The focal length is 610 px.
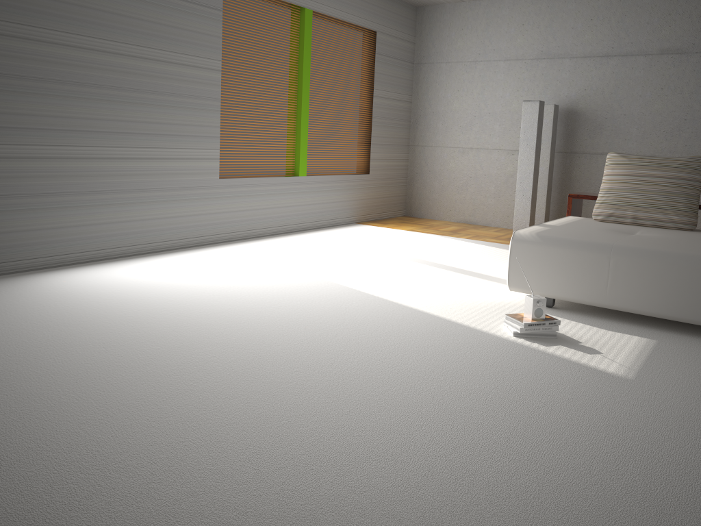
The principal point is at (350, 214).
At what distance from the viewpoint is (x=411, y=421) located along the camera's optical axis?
7.94ft

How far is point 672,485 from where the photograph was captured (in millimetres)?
2035

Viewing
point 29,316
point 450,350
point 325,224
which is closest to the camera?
point 450,350

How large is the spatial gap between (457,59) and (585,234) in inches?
196

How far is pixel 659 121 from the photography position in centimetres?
729

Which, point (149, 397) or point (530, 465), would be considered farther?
point (149, 397)

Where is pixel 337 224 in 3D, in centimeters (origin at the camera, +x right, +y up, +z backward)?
(-17, -14, -792)

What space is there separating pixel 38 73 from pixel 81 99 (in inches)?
14.8

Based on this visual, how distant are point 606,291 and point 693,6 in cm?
479

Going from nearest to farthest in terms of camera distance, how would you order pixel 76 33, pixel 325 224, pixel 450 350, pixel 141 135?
pixel 450 350 → pixel 76 33 → pixel 141 135 → pixel 325 224

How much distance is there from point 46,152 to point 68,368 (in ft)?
7.95

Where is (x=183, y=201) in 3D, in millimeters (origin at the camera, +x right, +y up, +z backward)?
(-1598, 129, -5778)

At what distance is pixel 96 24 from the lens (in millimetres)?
4861

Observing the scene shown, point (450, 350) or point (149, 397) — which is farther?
point (450, 350)

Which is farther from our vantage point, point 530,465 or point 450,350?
point 450,350

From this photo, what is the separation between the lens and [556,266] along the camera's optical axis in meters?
4.14

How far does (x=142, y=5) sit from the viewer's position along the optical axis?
519 centimetres

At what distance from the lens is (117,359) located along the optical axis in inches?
115

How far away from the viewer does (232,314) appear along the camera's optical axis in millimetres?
3768

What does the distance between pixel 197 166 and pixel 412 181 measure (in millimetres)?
4174

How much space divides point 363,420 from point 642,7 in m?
6.85

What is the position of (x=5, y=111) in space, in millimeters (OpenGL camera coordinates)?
(-2484, 739, -4362)

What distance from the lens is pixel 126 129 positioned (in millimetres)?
5195
